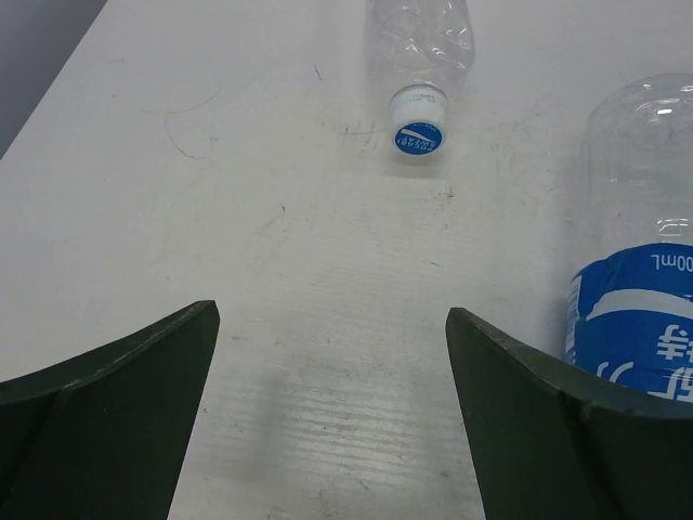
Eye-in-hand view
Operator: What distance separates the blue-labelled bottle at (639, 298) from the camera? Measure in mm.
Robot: Approximately 149 millimeters.
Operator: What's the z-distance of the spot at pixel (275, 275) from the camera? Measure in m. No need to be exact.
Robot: Approximately 0.22 meters.
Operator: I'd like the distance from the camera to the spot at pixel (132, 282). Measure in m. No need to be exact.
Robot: Approximately 0.23 meters.
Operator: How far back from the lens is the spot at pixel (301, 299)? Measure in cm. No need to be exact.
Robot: Approximately 22 centimeters.
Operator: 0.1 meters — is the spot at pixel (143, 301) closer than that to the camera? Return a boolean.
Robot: False
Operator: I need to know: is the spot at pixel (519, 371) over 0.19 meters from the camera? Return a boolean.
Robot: False
